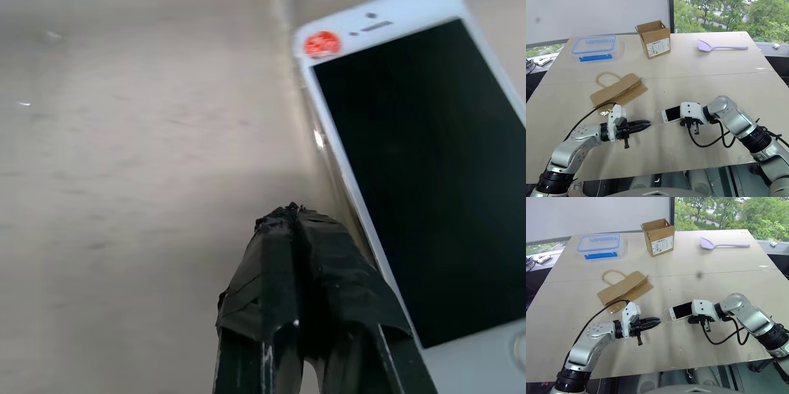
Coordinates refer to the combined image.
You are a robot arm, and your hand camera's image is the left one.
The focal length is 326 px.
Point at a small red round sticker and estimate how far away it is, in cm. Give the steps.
Pixel: (322, 43)
Edge pixels: (303, 49), (339, 38)
Size in the image = √((339 − 303)² + (49 − 38)²) = 38 px
True size ≈ 1.3 cm
Distance = focal length × true size ÷ size in the image = 326 × 1.3 ÷ 38 = 11.2 cm
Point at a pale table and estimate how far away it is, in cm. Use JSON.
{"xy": [124, 164], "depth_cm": 10.8}
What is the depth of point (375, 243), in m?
0.09
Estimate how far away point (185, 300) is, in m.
0.09
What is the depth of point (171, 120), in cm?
11.1
